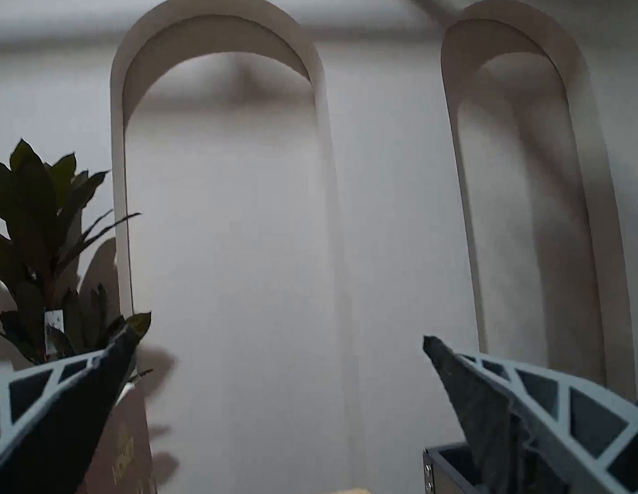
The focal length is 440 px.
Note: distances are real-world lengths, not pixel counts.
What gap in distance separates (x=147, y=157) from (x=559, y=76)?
1993 millimetres

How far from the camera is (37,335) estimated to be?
1.177m

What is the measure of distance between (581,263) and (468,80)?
100.9 centimetres

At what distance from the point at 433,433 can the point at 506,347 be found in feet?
1.825

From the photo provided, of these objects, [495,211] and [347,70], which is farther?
[495,211]

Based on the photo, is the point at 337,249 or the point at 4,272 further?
the point at 337,249

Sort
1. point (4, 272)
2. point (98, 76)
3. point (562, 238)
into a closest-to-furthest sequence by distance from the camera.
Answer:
point (4, 272)
point (98, 76)
point (562, 238)

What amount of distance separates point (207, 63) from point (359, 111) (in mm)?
667

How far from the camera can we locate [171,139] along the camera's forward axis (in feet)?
5.522

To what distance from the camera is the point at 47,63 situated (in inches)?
55.63

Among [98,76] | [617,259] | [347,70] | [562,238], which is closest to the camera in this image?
[98,76]

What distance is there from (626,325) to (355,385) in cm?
126.8

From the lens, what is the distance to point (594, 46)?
193.3 cm

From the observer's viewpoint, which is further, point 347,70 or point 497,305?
point 497,305

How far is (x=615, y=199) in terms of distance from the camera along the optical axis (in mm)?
1878

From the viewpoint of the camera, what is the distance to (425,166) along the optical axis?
169.2cm

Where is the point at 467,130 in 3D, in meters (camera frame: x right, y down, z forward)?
(0.674, -0.521, 1.963)

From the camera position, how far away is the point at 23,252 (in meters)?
1.135

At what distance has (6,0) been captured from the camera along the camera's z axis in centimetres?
138.9

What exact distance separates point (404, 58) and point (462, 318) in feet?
3.418

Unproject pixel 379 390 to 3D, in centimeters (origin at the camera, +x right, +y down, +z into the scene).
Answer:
(22.0, 51.8, 159.0)

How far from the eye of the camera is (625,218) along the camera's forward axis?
1.879 m

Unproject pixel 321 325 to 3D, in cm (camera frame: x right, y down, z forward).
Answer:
(1.1, 31.4, 174.8)
